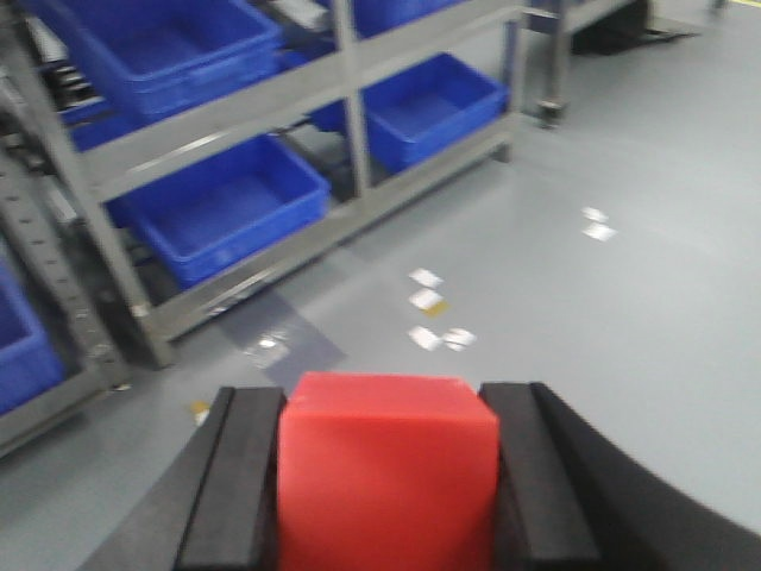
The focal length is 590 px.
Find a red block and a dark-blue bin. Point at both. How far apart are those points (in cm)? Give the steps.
Red block: pixel (387, 460), depth: about 8.6 cm
Dark-blue bin: pixel (30, 365), depth: about 113.7 cm
Gap across the image: about 69.0 cm
Depth gap = 113.7 - 8.6 = 105.1 cm
Distance = sqrt(gap across the image^2 + depth gap^2) = sqrt(69.0^2 + 105.1^2) = 125.7 cm
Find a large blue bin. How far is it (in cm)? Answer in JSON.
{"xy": [205, 217], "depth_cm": 153.9}
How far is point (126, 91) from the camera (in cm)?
122.2
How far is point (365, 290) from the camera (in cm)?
157.4
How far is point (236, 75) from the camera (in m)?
1.335
